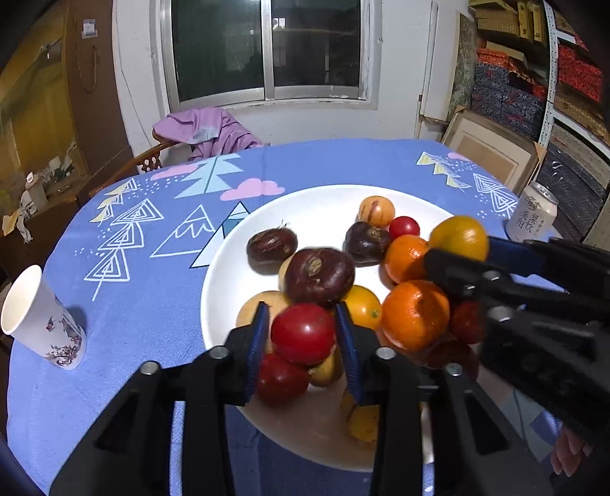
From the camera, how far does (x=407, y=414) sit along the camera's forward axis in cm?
4.8

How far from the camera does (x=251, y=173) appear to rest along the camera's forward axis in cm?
33.9

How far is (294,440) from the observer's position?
0.085 m

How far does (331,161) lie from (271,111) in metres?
0.914

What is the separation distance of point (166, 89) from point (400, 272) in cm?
140.1

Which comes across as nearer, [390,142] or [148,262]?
[148,262]

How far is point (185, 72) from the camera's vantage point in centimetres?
88.6

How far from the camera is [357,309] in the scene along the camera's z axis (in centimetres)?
12.9

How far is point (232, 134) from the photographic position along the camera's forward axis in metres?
0.776

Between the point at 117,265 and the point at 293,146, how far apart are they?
348mm

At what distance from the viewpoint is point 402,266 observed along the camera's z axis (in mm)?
162

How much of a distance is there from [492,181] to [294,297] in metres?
0.488

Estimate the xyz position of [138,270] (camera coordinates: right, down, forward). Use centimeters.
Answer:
(-17.5, 2.0, 20.8)

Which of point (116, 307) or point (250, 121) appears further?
point (250, 121)

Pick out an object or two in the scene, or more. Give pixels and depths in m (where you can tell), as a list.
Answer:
- white paper cup (42,321)
- red tomato (303,333): 0.102 m
- drink can (532,214)
- large white plate (305,206): 0.234 m

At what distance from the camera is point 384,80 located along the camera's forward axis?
38.47 inches

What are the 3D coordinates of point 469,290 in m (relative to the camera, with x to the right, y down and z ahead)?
(0.075, 0.018, 0.085)

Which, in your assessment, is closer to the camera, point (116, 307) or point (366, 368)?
point (366, 368)
